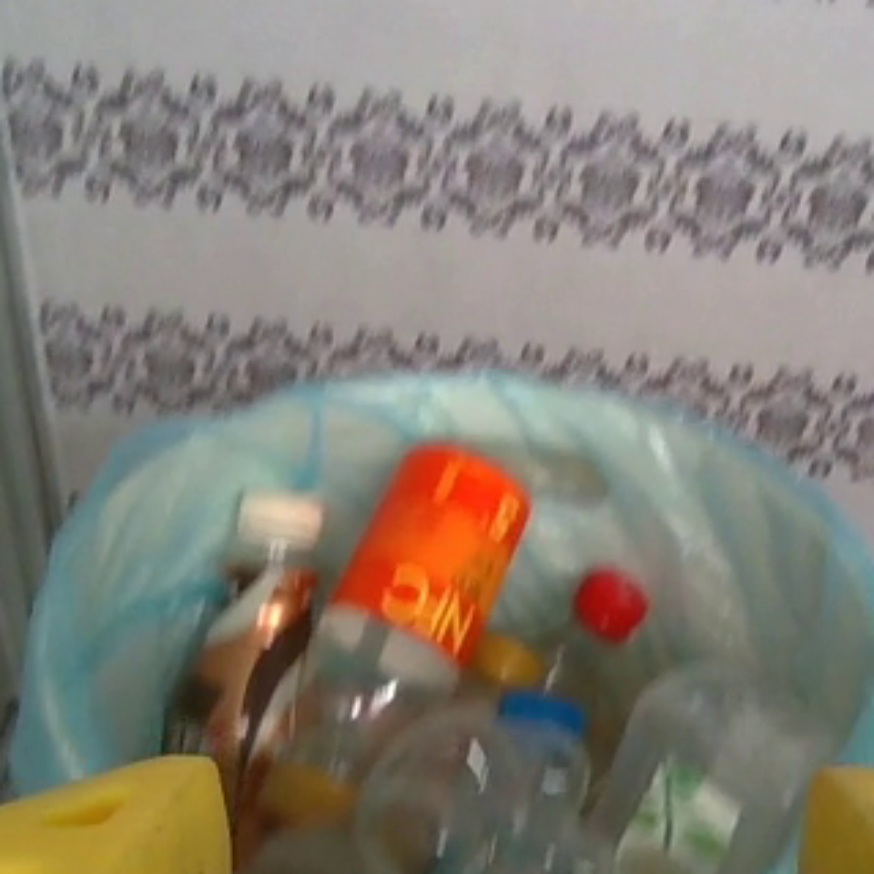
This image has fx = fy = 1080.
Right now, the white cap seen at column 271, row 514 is 336 millimeters from the gripper tips.
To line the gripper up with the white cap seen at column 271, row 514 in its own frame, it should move 94 millimeters left and 143 millimeters down.
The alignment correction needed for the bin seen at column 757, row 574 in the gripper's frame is 93 millimeters right and 162 millimeters down.
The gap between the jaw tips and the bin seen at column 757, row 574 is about 333 millimeters.
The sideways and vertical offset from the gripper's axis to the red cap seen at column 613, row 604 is 42 millimeters right and 195 millimeters down.
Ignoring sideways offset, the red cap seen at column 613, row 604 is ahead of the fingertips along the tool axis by 302 millimeters.
